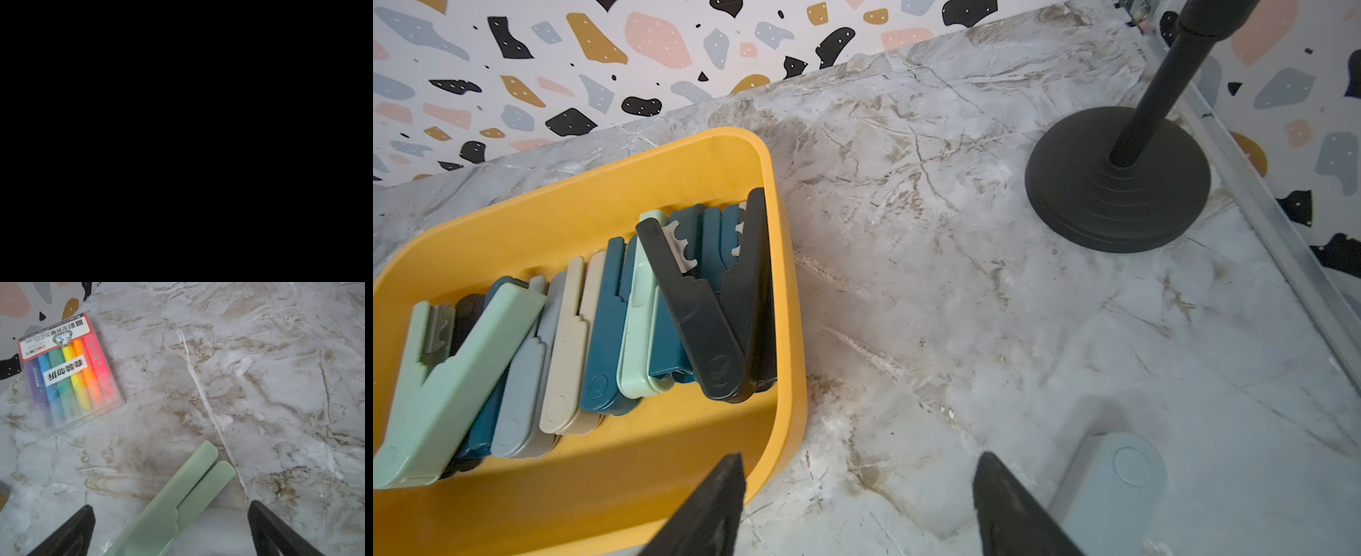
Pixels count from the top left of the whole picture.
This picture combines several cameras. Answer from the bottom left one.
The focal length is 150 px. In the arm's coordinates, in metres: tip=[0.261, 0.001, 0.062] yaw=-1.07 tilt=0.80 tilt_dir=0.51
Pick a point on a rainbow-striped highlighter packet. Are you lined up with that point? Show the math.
Rainbow-striped highlighter packet: pixel (68, 376)
Where the gripper would land if lowered straight down: (168, 504)
Error right in the image ≈ -0.117 m
Error up in the image ≈ 0.124 m
Image right, in the arm's axes = (cos(yaw), sin(yaw)) = (cos(-1.07), sin(-1.07)) = (0.480, -0.877)
Image up, in the arm's axes = (-sin(yaw), cos(yaw)) = (0.877, 0.480)
Move = error right · image right + error up · image up = -0.117 · (0.480, -0.877) + 0.124 · (0.877, 0.480) = (0.053, 0.162) m
New position = tip + move = (0.261, 0.001) + (0.053, 0.162) = (0.314, 0.163) m
Length of the move = √(0.053² + 0.162²) = 0.170 m
Lined up (within 0.02 m)? 0.170 ≥ 0.02, so no
